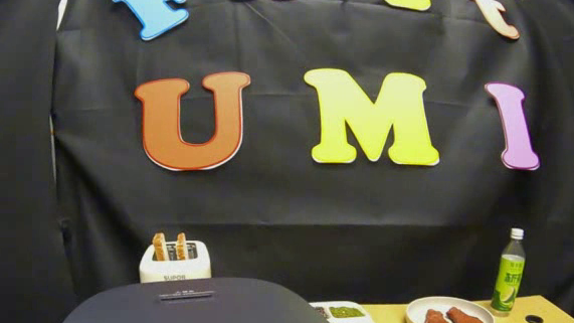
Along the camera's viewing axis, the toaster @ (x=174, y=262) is 46.8 centimeters out.
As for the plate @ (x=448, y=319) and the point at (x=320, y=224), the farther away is the point at (x=320, y=224).
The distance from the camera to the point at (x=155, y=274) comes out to 43.2 centimeters.
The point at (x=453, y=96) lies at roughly 82.5 centimeters from the camera.
